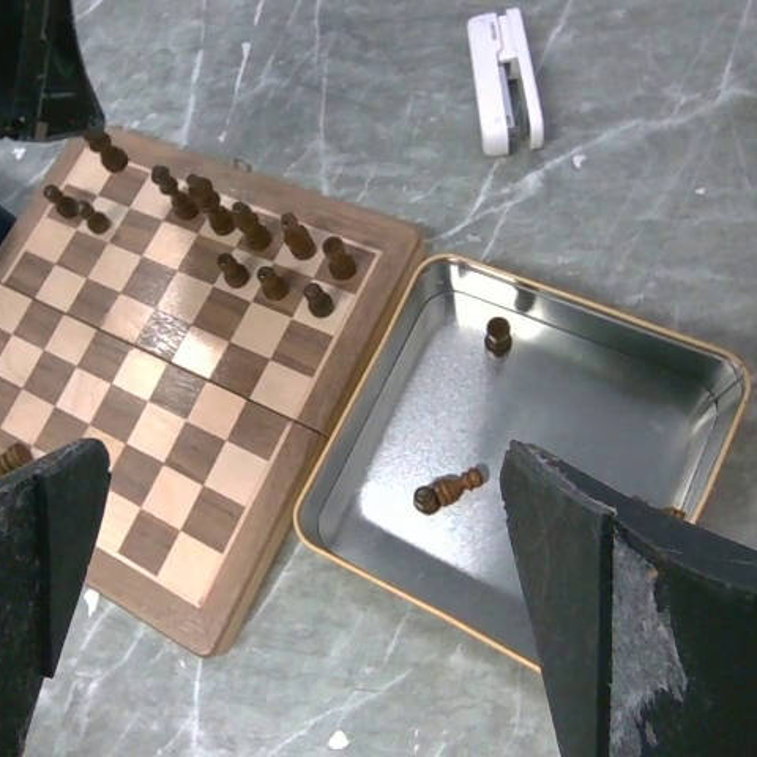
The left/right displacement of the board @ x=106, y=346 relative to the tool tip is 6 in left.
The board lies ahead of the gripper tips, along the gripper axis, by 9 in.
To line up with the pawn @ x=343, y=267, the gripper must shift right.
Along where the gripper points, the separation between its tips and the pawn @ x=343, y=267 is 10 in.
